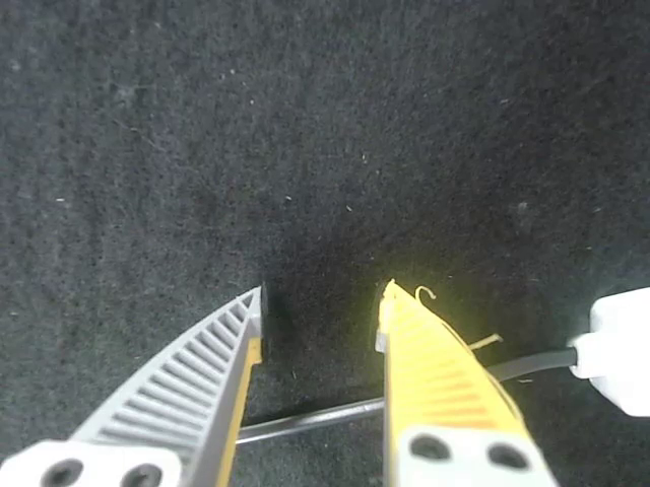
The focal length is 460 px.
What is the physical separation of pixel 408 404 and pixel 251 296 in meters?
0.053

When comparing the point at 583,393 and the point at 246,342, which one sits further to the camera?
the point at 583,393

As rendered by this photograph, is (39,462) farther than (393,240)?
No

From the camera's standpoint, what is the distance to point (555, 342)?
13.0 cm

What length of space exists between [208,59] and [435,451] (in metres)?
0.099

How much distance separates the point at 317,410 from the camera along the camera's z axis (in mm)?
132

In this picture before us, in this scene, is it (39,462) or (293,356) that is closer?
(39,462)

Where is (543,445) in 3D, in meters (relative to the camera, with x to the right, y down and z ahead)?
(0.068, 0.062, 0.137)

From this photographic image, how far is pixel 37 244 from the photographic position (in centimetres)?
12.2

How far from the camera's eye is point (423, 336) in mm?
99

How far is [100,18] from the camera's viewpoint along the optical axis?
0.112 m

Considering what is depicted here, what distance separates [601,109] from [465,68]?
0.121 ft

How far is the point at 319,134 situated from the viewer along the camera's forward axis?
0.387 feet

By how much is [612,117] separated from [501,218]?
37 millimetres

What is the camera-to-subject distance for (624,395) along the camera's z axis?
118 mm

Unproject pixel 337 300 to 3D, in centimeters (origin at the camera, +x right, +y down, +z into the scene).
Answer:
(0.7, 1.7, 12.6)

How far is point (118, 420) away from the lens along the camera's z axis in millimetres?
86

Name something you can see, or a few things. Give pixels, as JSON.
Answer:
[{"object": "cable", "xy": [315, 418]}]
